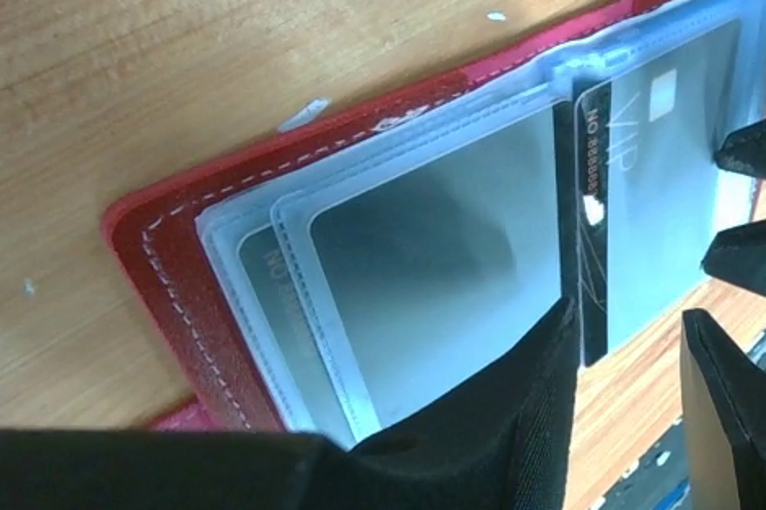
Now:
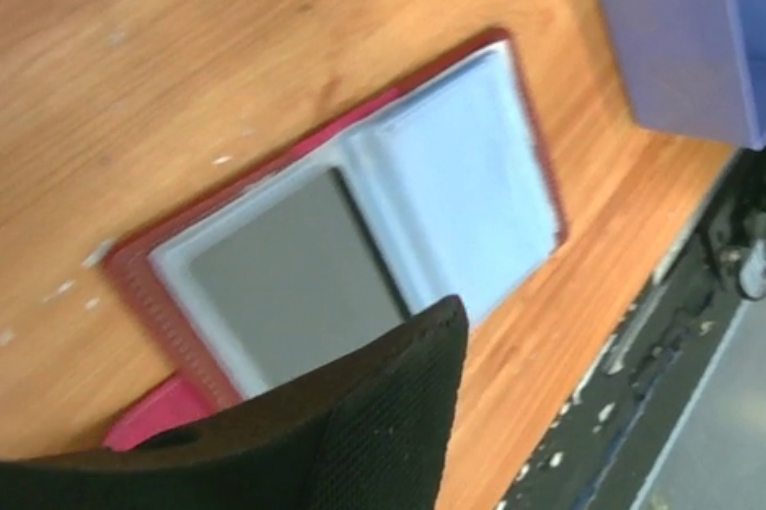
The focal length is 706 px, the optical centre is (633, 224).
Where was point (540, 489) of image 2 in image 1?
[638, 487]
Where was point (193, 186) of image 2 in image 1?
[451, 46]
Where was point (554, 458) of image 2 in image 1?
[664, 457]
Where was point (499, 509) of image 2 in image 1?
[597, 505]
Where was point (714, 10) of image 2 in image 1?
out of view
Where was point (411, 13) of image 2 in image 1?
out of view
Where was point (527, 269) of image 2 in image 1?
hidden
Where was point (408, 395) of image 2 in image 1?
on the gripper
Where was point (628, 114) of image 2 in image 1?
out of view
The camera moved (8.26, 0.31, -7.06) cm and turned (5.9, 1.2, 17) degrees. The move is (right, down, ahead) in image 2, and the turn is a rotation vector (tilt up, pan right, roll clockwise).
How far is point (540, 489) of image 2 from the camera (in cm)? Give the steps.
In image 1: (638, 487)
Lens distortion: small
Corrected for the turn = (638, 487) rotated by (-5.9, -1.2, -17) degrees = (714, 560)
Parallax in x = 714 - 540 = 174 px
Pixels from centre = 714 - 633 = 81 px
Depth = (focal length * move right - pixels from centre * move ahead) / parallax = (706 * 8.26 - 81 * (-7.06)) / 174 = (5831.56 - (-571.86)) / 174 = 6403.42 / 174 = 36.8 cm
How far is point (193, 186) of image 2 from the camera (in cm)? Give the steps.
In image 1: (451, 46)
Lens distortion: small
Corrected for the turn = (451, 46) rotated by (-5.9, -1.2, -17) degrees = (405, 182)
Parallax in x = 405 - 193 = 212 px
Pixels from centre = 405 - 633 = -228 px
Depth = (focal length * move right - pixels from centre * move ahead) / parallax = (706 * 8.26 - (-228) * (-7.06)) / 212 = (5831.56 - 1609.68) / 212 = 4221.88 / 212 = 19.9 cm
